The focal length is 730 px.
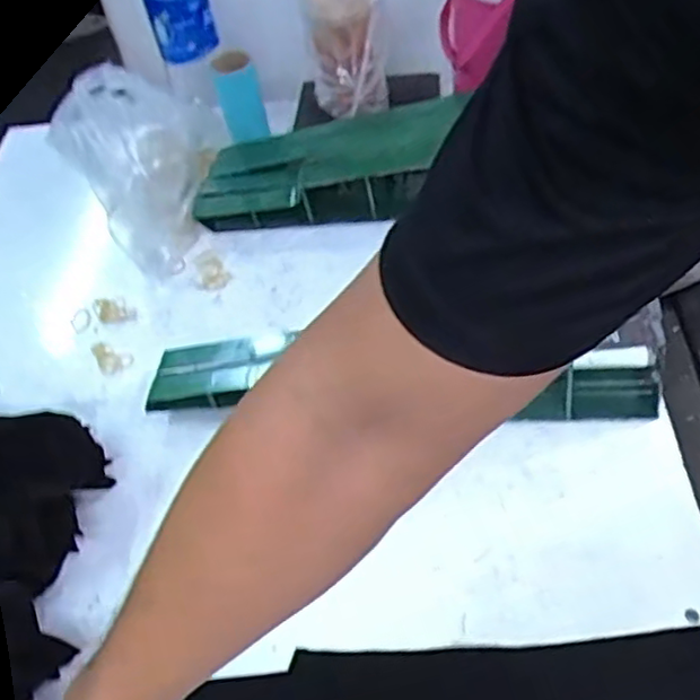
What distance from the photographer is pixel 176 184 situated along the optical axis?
85.5cm

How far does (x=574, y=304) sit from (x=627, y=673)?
42.3cm

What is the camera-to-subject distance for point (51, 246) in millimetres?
897

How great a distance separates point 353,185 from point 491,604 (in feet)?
1.656

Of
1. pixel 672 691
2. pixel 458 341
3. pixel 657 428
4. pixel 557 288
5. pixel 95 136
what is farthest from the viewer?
pixel 95 136

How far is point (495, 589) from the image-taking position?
23.41 inches

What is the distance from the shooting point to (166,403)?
28.07 inches

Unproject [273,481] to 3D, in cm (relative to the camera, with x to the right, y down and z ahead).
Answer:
(-3.2, 5.5, 30.8)

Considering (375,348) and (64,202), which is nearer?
(375,348)

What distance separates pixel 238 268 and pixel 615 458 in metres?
0.467

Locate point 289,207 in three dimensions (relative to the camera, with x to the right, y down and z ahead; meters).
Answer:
(-0.073, -0.173, 0.889)

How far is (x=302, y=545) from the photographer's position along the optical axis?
1.082ft

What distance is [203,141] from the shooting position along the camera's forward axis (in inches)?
44.97

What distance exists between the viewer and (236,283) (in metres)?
0.856

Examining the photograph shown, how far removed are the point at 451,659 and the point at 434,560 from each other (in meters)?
0.079

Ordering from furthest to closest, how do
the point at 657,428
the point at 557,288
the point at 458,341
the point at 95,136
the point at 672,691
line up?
the point at 95,136 → the point at 657,428 → the point at 672,691 → the point at 458,341 → the point at 557,288

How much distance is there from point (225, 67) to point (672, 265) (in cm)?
80.0

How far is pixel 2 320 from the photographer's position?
89.1 cm

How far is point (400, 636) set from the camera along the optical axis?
0.579 m

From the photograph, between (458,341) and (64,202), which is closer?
(458,341)

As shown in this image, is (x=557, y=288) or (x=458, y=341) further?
(x=458, y=341)

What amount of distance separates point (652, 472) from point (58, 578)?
1.698ft

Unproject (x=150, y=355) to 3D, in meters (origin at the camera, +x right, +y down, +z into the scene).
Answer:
(-0.215, 0.005, 0.792)
